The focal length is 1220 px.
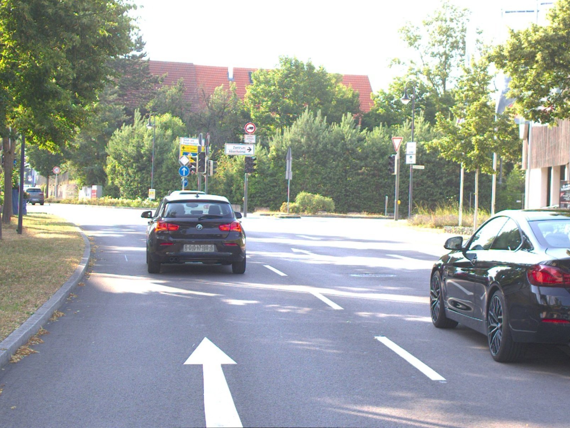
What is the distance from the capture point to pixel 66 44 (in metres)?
18.3

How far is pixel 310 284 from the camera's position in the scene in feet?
66.7

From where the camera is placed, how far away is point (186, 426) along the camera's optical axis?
8.01 metres

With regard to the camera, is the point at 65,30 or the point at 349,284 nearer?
the point at 65,30

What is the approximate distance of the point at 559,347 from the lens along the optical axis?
32.4ft

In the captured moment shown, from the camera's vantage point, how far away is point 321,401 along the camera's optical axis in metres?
8.92

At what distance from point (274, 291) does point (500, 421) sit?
34.7 ft

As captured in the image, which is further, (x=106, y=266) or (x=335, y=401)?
(x=106, y=266)

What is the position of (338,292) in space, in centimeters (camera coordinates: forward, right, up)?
(1874, 82, -119)

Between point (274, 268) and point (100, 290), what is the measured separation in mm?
6373

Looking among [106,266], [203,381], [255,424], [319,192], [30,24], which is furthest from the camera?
[319,192]

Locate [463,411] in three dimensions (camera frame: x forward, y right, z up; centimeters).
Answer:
(858, 125, -137)

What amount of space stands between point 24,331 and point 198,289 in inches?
267

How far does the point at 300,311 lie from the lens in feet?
51.3

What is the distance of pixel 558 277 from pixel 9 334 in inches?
207

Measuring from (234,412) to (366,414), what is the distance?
0.92 meters

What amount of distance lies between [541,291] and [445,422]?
2.22 meters

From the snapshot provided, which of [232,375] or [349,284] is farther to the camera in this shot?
[349,284]

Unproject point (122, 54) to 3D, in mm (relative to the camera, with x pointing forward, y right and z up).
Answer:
(29191, -3904, 3789)

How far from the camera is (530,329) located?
10.3m

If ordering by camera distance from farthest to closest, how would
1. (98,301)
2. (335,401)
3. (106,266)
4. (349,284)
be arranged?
(106,266) → (349,284) → (98,301) → (335,401)

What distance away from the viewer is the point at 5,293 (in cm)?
1587

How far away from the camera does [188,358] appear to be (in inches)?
433
